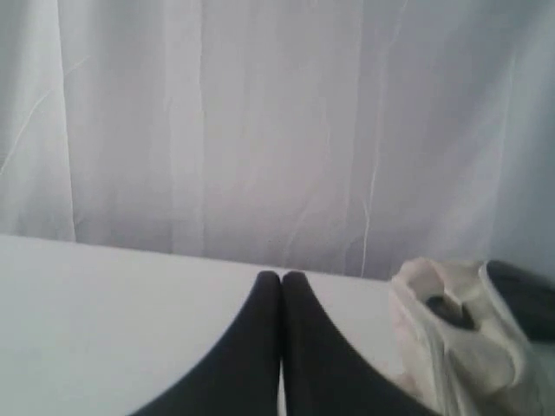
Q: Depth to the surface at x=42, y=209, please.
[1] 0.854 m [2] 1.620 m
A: [1] 0.854 m
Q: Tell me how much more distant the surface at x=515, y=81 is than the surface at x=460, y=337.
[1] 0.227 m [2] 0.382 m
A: [2] 0.382 m
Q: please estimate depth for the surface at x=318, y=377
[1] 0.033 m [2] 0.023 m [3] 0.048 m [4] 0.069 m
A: [4] 0.069 m
